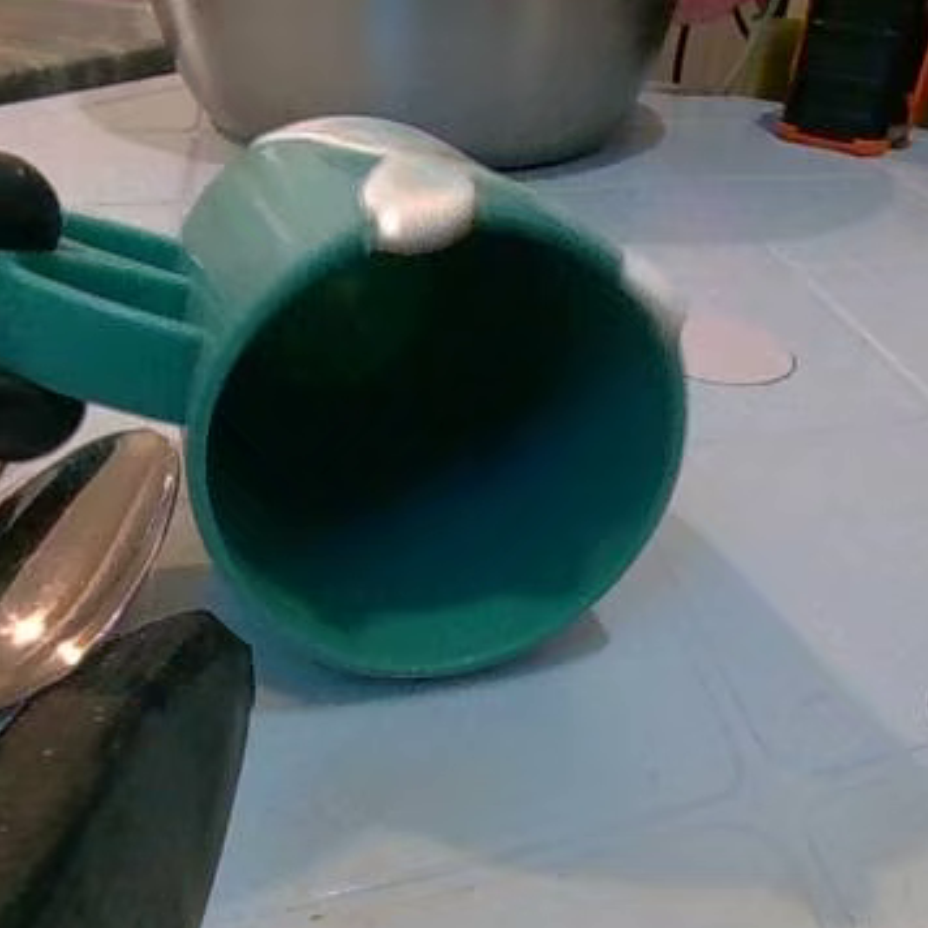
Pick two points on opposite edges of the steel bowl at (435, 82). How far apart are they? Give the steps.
Physical size ≈ 20.3 cm
Edges: (186, 82), (642, 82)
Apparent size = 642 - 186 = 456 px
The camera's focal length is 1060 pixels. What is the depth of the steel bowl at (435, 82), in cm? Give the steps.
Distance from the camera = focal length * physical size / apparent size = 1060 * 20.3 / 456 = 47.2 cm
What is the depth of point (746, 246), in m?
0.40
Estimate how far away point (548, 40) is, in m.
0.42
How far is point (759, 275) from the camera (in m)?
0.38
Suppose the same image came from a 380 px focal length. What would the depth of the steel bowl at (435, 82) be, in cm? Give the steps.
Distance from the camera = focal length * physical size / apparent size = 380 * 20.3 / 456 = 16.9 cm
